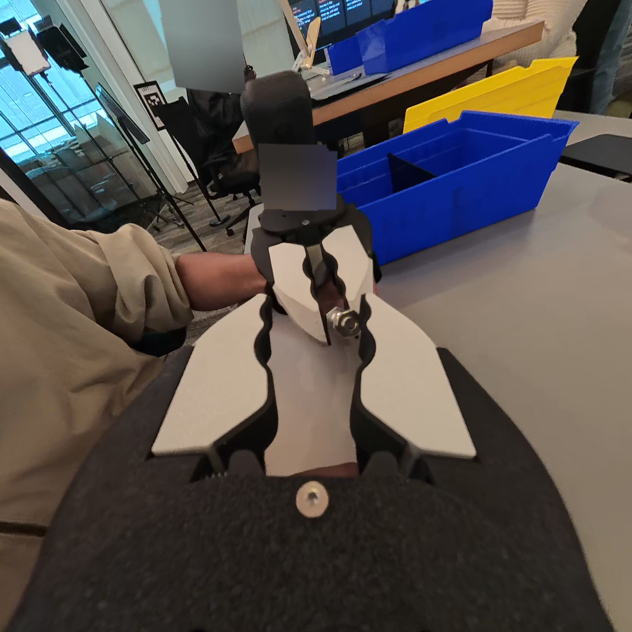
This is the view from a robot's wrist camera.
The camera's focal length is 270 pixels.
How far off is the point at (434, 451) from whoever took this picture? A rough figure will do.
About 0.06 metres
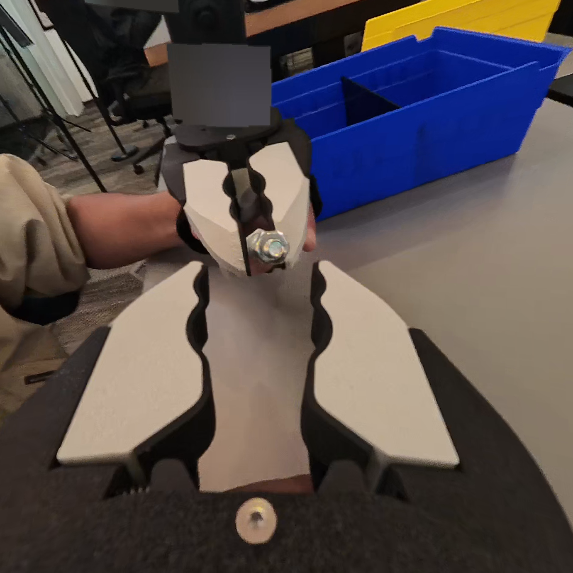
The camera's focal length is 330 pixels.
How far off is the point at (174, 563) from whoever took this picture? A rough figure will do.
About 0.04 metres
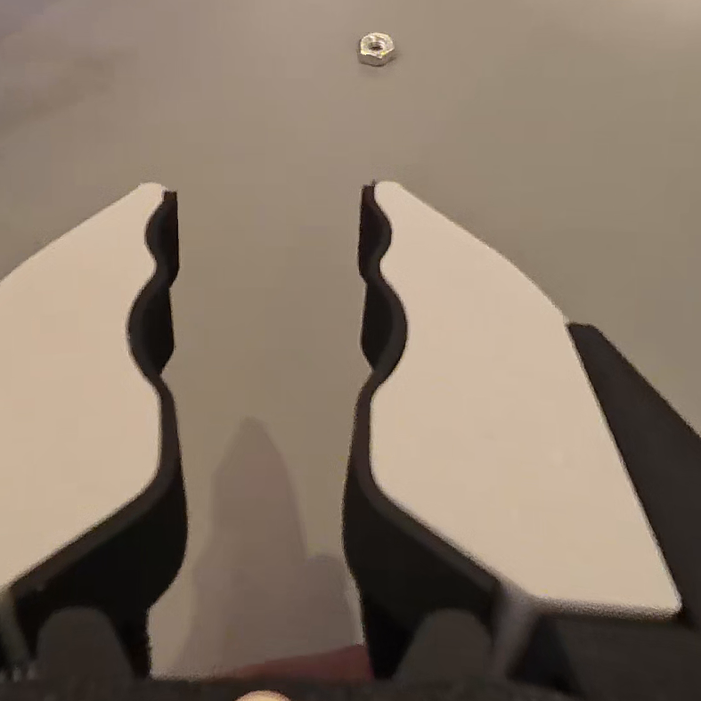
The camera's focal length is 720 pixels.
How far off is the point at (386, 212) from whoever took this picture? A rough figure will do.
About 0.11 metres
